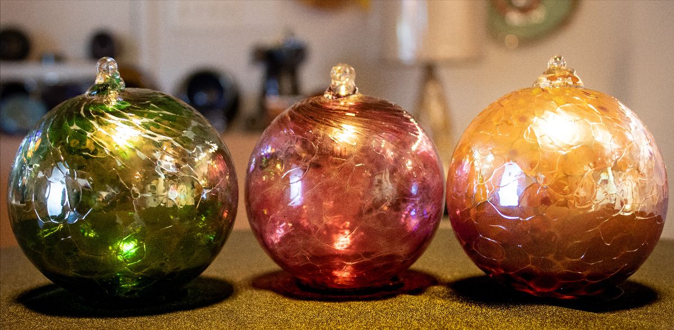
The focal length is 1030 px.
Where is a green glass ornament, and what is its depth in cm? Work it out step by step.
Position in the image: (122, 191)
Edges: (9, 195), (236, 189)
Span in pixels = sqrt((236 - 9)^2 + (195 - 189)^2) = 227 px
Actual span ≈ 10.4 cm
Distance = focal length * actual span / span in pixels = 1030 * 10.4 / 227 = 47.2 cm
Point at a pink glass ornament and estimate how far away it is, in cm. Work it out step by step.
Position in the image: (344, 189)
Edges: (340, 64), (348, 289)
Span in pixels = sqrt((348 - 340)^2 + (289 - 64)^2) = 225 px
Actual span ≈ 10.7 cm
Distance = focal length * actual span / span in pixels = 1030 * 10.7 / 225 = 49.0 cm
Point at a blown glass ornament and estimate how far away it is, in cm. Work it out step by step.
Position in the image: (558, 189)
Edges: (515, 93), (600, 290)
Span in pixels = sqrt((600 - 515)^2 + (290 - 93)^2) = 215 px
Actual span ≈ 9.9 cm
Distance = focal length * actual span / span in pixels = 1030 * 9.9 / 215 = 47.4 cm
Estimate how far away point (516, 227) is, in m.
0.470
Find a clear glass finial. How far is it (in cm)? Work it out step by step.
Position in the image: (558, 75)
Edges: (539, 76), (579, 77)
Span in pixels = sqrt((579 - 539)^2 + (77 - 76)^2) = 40 px
Actual span ≈ 2.0 cm
Distance = focal length * actual span / span in pixels = 1030 * 2.0 / 40 = 51.5 cm
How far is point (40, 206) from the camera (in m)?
0.468
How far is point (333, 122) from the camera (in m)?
0.490
